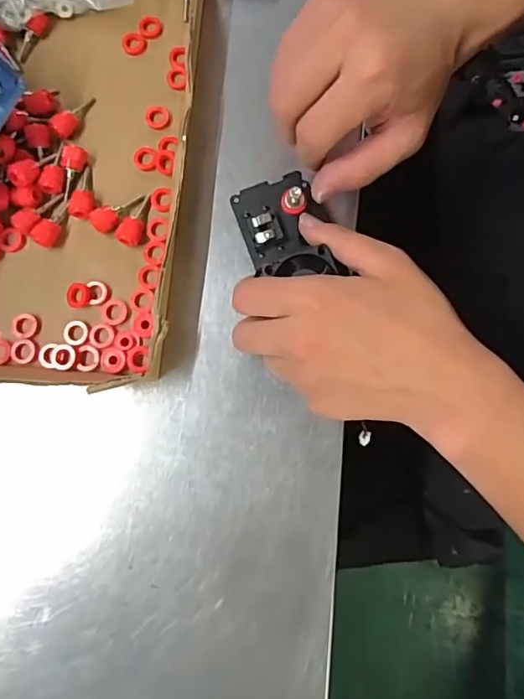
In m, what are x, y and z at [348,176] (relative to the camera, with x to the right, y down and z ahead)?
(0.047, -0.098, 0.262)

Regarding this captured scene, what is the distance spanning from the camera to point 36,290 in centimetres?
31.6

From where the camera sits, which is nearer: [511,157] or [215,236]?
[215,236]

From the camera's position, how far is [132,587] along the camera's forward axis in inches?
12.32

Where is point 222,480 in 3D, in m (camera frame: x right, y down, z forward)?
(-0.023, 0.071, 0.316)

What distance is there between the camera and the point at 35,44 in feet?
1.06

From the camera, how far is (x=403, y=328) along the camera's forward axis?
0.25m

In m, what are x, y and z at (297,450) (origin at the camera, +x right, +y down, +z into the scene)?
(0.021, 0.054, 0.314)

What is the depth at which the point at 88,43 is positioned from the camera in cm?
32.3

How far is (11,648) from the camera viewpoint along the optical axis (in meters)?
0.31

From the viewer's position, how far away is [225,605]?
0.32 m

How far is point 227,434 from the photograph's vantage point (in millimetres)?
317

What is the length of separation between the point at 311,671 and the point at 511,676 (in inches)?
38.29

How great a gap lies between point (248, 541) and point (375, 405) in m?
0.12

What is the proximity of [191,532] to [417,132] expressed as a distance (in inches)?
10.22

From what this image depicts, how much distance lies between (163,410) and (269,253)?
11.6cm

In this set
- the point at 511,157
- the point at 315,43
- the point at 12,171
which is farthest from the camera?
the point at 511,157

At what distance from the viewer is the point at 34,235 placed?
308mm

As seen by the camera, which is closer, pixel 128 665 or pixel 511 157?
pixel 128 665

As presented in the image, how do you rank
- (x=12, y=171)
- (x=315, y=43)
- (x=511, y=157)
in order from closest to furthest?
(x=315, y=43)
(x=12, y=171)
(x=511, y=157)

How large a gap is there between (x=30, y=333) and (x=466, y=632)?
1.08 metres

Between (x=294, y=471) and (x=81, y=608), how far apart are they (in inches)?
5.53

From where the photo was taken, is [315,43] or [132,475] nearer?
[315,43]
